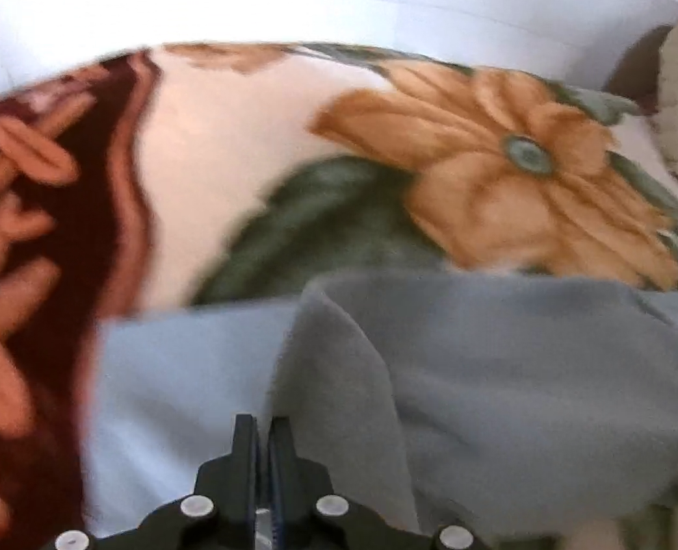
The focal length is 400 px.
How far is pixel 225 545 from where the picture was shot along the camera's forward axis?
64 mm

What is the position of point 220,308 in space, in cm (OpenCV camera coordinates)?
(-7.3, 2.0, 23.8)

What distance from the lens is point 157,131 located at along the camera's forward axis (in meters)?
0.347

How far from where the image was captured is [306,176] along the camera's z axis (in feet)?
1.122

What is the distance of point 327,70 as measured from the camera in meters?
0.451

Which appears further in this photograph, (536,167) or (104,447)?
(536,167)

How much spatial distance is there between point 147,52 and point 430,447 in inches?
23.05

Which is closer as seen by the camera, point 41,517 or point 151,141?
point 41,517

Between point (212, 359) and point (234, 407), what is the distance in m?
0.032

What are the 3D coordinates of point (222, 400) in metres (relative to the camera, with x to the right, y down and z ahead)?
(-0.058, 0.064, 0.190)

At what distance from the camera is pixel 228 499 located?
7.8cm

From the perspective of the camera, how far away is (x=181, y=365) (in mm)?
199

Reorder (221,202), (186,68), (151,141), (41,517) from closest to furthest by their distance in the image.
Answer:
(41,517) → (221,202) → (151,141) → (186,68)

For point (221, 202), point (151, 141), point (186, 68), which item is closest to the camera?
point (221, 202)

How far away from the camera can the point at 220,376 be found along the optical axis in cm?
19.8

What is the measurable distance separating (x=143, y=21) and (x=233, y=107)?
29.1 centimetres

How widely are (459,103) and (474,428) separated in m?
0.415

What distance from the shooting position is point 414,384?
0.656 feet

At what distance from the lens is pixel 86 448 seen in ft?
0.538

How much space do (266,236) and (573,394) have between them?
235 mm

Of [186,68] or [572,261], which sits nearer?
[572,261]

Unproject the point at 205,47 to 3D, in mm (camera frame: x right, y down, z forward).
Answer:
(-170, -333, 482)

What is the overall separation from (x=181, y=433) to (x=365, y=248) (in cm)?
18.3
